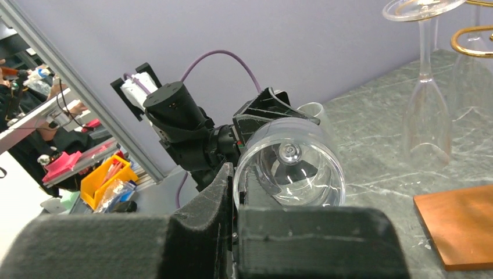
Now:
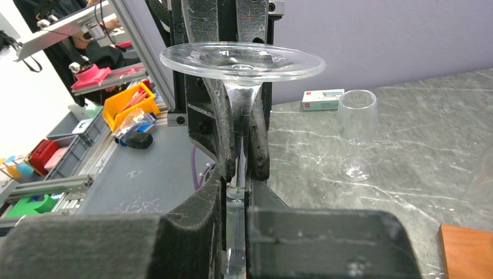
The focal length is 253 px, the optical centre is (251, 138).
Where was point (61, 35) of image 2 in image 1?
[27, 130]
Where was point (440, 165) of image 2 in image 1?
[398, 149]
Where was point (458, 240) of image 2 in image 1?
[431, 205]
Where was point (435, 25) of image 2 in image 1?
[355, 40]
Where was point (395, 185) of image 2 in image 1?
[367, 176]
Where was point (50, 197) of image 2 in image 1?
out of view
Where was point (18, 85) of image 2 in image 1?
out of view
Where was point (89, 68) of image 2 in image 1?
[59, 156]
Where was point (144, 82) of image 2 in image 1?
[117, 154]
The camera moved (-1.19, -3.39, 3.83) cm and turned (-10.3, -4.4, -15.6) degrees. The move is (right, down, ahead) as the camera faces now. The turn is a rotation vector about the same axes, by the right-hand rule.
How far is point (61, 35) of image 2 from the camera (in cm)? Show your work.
In image 1: (27, 130)
Lens distortion: small
Corrected for the turn = (27, 130) rotated by (10.3, 4.4, 15.6) degrees = (67, 29)
Parallax in x = 67 - 61 = 6 px, too small to triangulate
Depth by eye ≈ 77.7 cm
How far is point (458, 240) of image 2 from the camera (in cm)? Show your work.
In image 1: (431, 205)
Lens distortion: small
Corrected for the turn = (431, 205) rotated by (10.3, 4.4, 15.6) degrees = (433, 209)
Parallax in y = 209 - 240 = -31 px
Pixels from centre = 209 - 138 = 71 px
Depth = (focal length * move down - pixels from centre * move ahead) / parallax = (253 * (-3.39) - 71 * 3.83) / (-31) = (-857.67 - 271.93) / (-31) = -1129.6 / (-31) = 36.4 cm
